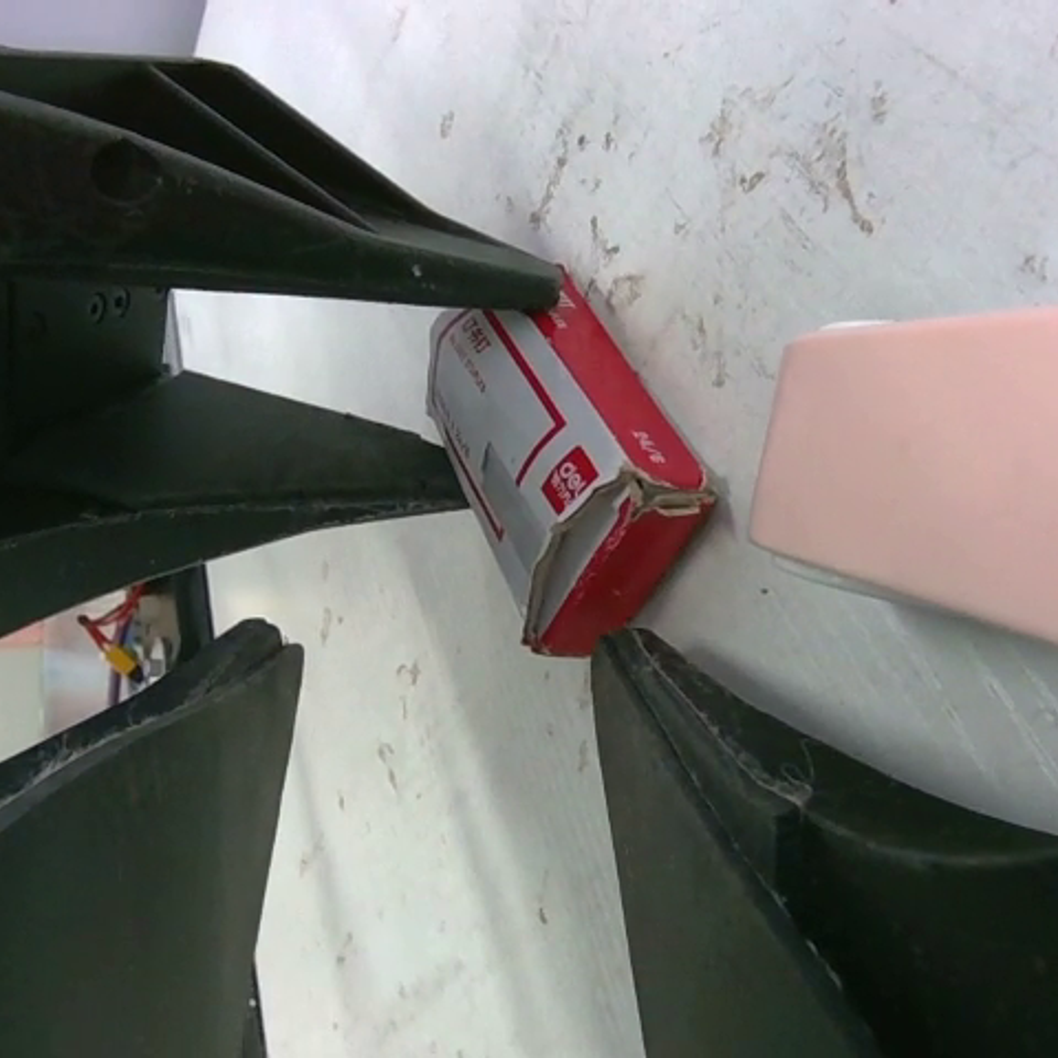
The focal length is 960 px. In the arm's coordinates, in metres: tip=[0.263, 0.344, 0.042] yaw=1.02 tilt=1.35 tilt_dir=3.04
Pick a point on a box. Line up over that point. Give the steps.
Box: at (580, 472)
Where the gripper would land: (537, 649)
Gap right in the picture ≈ 0.016 m
Gap up in the picture ≈ 0.026 m
Picture right, in the arm's axes = (cos(yaw), sin(yaw)) = (cos(1.02), sin(1.02)) = (0.523, 0.852)
Picture up, in the arm's axes = (-sin(yaw), cos(yaw)) = (-0.852, 0.523)
Move = gap right × picture right + gap up × picture up = 0.016 × (0.523, 0.852) + 0.026 × (-0.852, 0.523) = (-0.014, 0.027) m
New position = tip + move = (0.263, 0.344) + (-0.014, 0.027) = (0.249, 0.371) m
Length of the move = √((-0.014)² + 0.027²) = 0.030 m
Lined up to begin with (within 0.02 m)? 0.030 ≥ 0.02, so no
